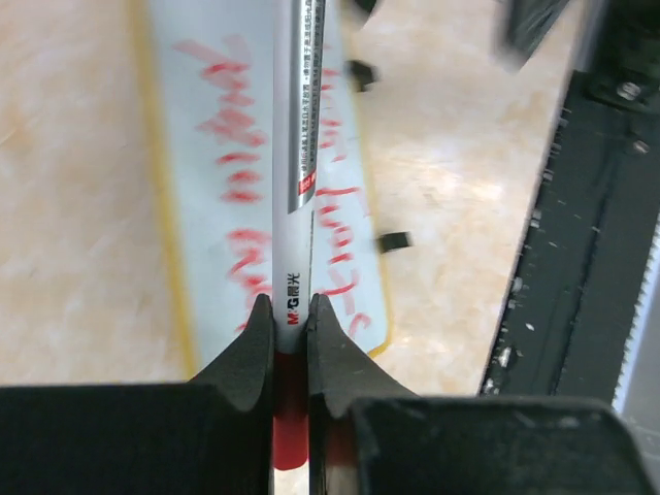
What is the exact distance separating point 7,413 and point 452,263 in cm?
39.9

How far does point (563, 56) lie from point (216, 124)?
36.6 centimetres

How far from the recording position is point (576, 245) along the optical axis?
426 mm

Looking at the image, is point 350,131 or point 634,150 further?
point 634,150

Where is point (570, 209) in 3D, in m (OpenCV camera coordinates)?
(0.221, -0.035, 0.426)

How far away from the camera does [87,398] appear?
33mm

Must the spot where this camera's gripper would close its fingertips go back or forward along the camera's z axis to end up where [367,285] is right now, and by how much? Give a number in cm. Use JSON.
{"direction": "forward", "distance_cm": 19.8}

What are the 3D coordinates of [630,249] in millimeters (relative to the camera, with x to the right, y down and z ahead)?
(278, 1, 432)

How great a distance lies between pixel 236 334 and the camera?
224 millimetres

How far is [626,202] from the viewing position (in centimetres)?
43.3

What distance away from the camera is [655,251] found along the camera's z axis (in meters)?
0.436

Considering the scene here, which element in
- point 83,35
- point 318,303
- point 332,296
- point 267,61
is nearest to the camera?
point 318,303

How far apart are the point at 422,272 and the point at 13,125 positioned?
14.67 inches

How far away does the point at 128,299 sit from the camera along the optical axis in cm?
36.1

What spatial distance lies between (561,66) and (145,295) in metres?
0.434

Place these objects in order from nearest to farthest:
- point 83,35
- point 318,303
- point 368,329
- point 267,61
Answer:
point 318,303
point 267,61
point 368,329
point 83,35

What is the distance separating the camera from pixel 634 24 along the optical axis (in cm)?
42.9

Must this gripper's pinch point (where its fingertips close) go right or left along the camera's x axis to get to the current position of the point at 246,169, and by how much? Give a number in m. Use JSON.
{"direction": "left", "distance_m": 0.035}

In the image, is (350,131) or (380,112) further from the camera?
(380,112)

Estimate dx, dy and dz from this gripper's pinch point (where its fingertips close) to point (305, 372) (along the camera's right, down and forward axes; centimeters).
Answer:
(0.5, 1.1, -4.2)

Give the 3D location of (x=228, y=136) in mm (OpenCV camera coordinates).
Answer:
(-55, -60, 237)

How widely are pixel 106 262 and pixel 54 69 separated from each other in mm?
171

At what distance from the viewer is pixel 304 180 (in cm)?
10.0

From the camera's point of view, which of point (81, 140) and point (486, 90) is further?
point (486, 90)

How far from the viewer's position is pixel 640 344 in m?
0.428

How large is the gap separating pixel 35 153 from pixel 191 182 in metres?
0.235

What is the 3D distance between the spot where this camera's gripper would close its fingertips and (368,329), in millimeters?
200
